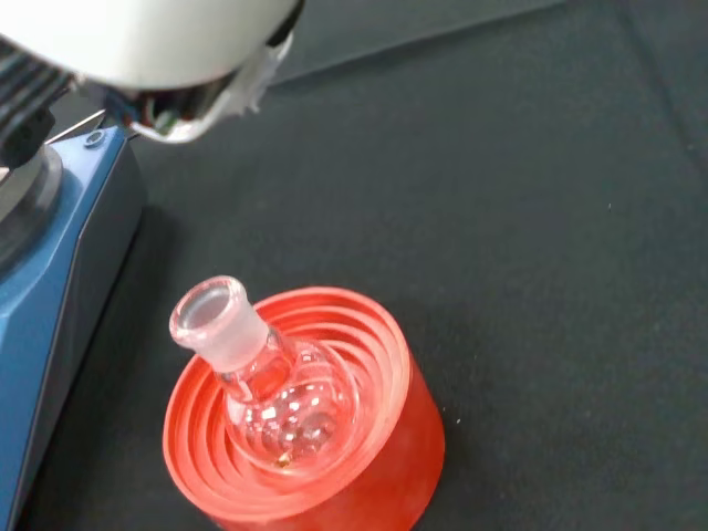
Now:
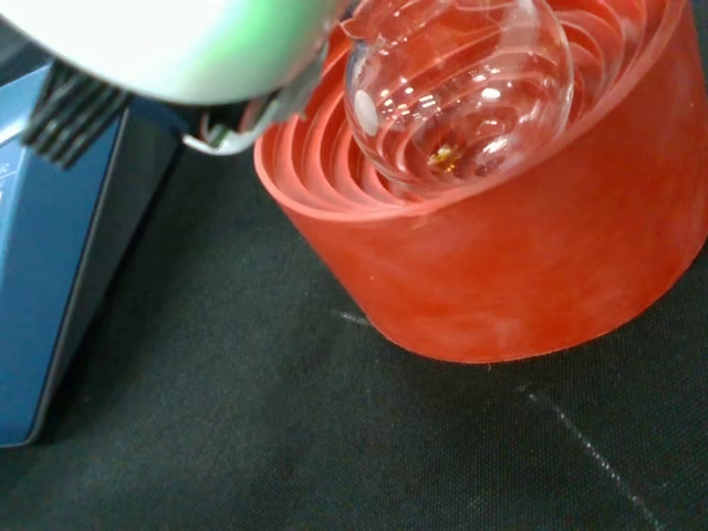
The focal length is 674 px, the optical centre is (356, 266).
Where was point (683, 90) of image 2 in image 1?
[406, 443]
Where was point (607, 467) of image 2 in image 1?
out of view
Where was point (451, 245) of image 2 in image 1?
out of view
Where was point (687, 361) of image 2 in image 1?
out of view
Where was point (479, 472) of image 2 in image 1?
out of view
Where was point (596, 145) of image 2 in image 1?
[356, 488]
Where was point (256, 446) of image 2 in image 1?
out of view
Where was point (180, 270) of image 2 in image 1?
[94, 463]
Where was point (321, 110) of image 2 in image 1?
[208, 395]
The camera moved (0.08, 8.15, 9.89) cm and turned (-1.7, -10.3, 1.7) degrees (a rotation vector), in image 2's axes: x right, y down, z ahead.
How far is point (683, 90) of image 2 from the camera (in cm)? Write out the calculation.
Match in image 1: (406, 443)
Lens distortion: small
Corrected for the turn = (406, 443) rotated by (1.7, 10.3, -1.7) degrees = (535, 423)
Disparity in y = 423 − 90 = 333 px
Pixels from centre = 423 − 266 = 157 px
Depth = (focal length × move down − pixels from centre × move ahead) ÷ disparity = (674 × 8.15 − 157 × 9.89) ÷ 333 = (5493.1 − 1552.73) ÷ 333 = 3940.37 ÷ 333 = 11.8 cm
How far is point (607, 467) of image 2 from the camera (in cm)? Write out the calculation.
Match in image 1: out of view, so can't triangulate
Depth by eye ≈ 12.1 cm
